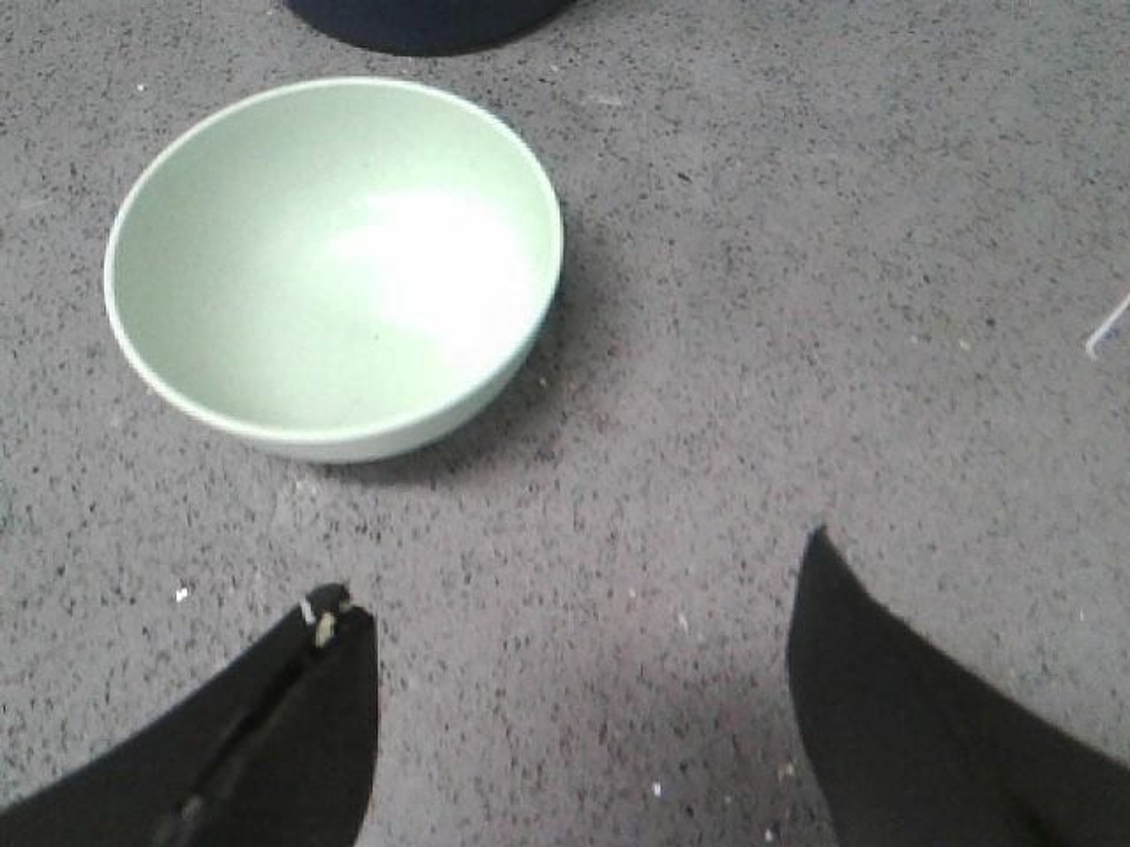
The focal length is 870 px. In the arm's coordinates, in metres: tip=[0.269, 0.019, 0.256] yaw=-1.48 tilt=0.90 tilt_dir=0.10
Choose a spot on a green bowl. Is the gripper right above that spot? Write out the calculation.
Green bowl: pixel (336, 256)
Going straight down, the gripper lands at: (593, 791)
Gap right in the image ≈ -0.090 m
Gap up in the image ≈ 0.183 m
Image right, in the arm's axes = (cos(yaw), sin(yaw)) = (cos(-1.48), sin(-1.48)) = (0.091, -0.996)
Image up, in the arm's axes = (-sin(yaw), cos(yaw)) = (0.996, 0.091)
Move = gap right * image right + gap up * image up = -0.090 * (0.091, -0.996) + 0.183 * (0.996, 0.091) = (0.174, 0.106) m
Goal = tip + move = (0.269, 0.019) + (0.174, 0.106) = (0.443, 0.125) m
Length of the move = sqrt(0.174^2 + 0.106^2) = 0.204 m
Lined up (within 0.02 m)? 0.204 >= 0.02, so no
